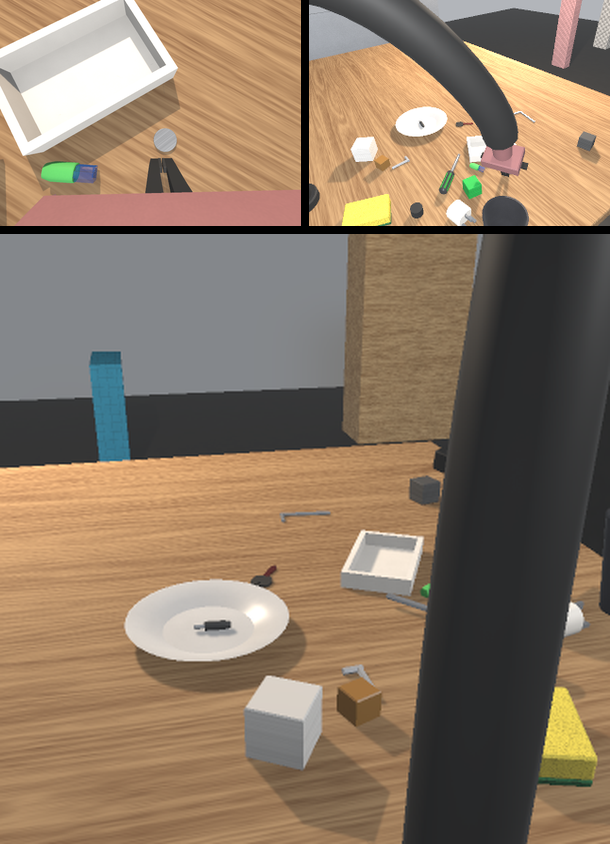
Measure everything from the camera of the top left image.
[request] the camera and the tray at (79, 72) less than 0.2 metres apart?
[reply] yes
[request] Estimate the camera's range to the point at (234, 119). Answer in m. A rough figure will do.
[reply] 0.13 metres
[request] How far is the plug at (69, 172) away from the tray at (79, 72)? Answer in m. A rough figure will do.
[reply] 0.08 metres
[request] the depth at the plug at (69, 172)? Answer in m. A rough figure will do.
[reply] 0.11 metres
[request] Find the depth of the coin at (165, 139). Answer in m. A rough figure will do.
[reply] 0.12 metres
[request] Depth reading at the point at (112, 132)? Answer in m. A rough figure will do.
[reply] 0.12 metres
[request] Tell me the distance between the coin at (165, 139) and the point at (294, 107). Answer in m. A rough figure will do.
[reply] 0.12 metres
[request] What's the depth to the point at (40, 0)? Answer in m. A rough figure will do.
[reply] 0.14 metres
